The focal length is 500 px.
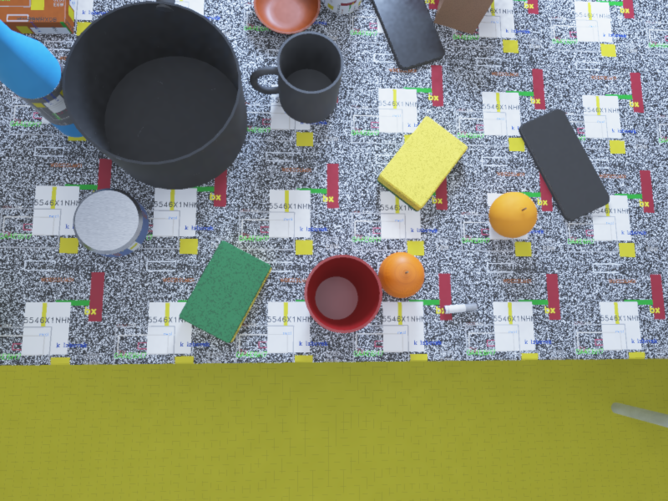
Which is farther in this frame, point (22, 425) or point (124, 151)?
point (22, 425)

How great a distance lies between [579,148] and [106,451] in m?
1.195

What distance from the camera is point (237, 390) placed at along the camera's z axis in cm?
123.5

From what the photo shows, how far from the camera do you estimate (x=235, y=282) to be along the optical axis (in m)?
0.626

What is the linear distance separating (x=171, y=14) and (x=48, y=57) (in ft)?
0.493

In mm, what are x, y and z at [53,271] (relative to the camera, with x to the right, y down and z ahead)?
(-361, 27, 640)

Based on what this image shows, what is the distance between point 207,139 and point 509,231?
42.4 cm

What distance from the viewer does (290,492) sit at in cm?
120.9

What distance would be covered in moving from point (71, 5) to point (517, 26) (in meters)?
0.640

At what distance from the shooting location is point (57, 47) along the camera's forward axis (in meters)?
0.685

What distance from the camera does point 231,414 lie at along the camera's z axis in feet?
4.020

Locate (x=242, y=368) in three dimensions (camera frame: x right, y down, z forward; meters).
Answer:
(-0.229, 0.296, 1.244)

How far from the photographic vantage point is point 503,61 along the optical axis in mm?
735

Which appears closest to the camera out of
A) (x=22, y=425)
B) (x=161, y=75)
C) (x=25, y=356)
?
(x=25, y=356)

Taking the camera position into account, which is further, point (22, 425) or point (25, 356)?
point (22, 425)

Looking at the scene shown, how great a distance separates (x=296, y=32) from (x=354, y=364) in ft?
2.737

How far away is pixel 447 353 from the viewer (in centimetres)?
66.4

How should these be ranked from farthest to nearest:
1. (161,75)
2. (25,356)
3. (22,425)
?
(22,425) > (161,75) > (25,356)

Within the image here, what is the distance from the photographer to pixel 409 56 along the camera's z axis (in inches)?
28.17

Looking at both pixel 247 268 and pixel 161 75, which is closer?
pixel 247 268

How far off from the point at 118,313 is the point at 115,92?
0.300 m

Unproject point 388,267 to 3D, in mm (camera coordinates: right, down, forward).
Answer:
(69, 22, 627)

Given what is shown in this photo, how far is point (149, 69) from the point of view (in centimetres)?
68.6
